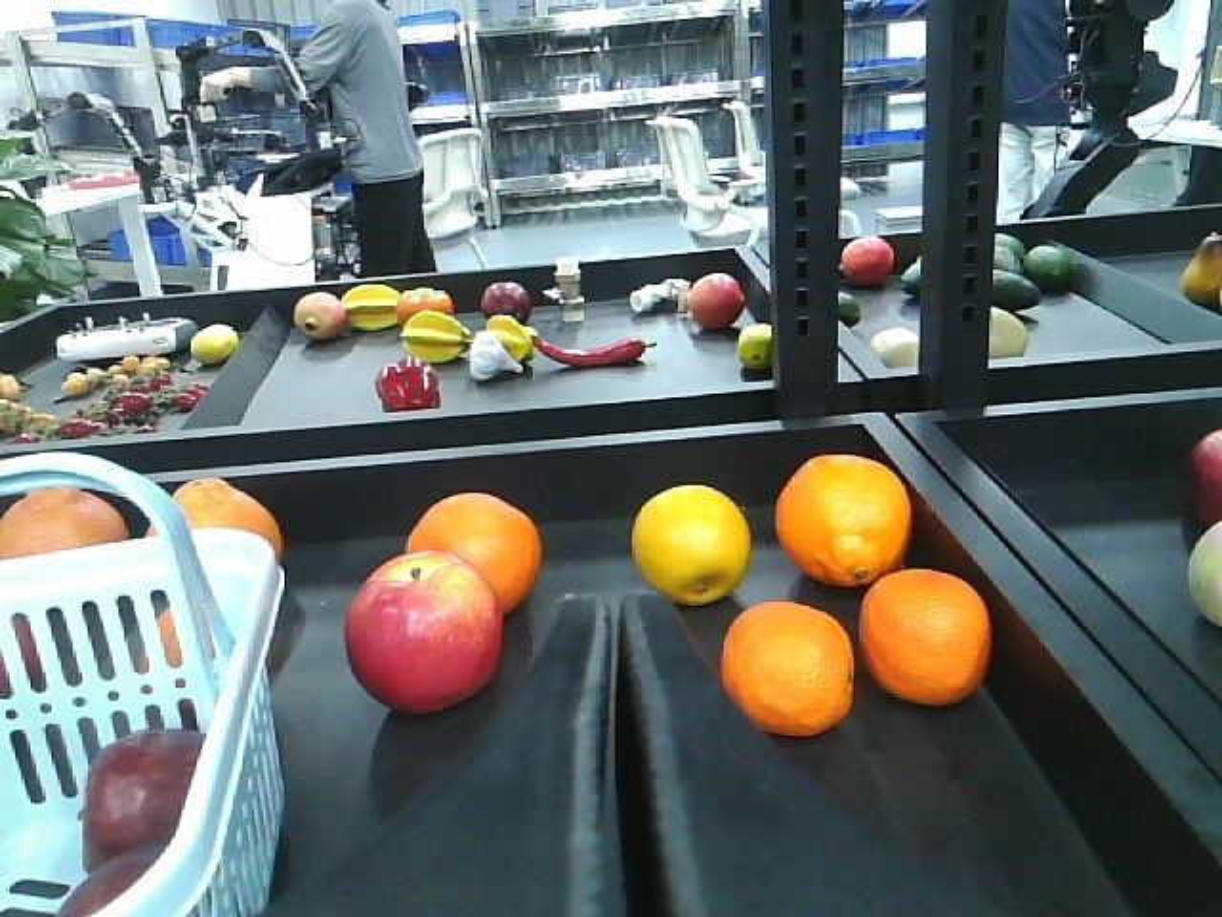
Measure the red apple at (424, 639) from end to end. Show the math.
Actual span ≈ 10.0 cm
Edge pixels: (424, 551), (424, 711)
Span in pixels = 711 - 551 = 160 px
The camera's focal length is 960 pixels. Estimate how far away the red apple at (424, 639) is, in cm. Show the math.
Distance from the camera = focal length · actual span / span in pixels = 960 · 10.0 / 160 = 60.0 cm
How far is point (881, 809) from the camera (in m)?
0.500
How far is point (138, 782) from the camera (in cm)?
45.9
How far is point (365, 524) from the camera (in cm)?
85.4
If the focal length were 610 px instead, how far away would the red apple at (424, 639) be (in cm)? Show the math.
Distance from the camera = focal length · actual span / span in pixels = 610 · 10.0 / 160 = 38.1 cm
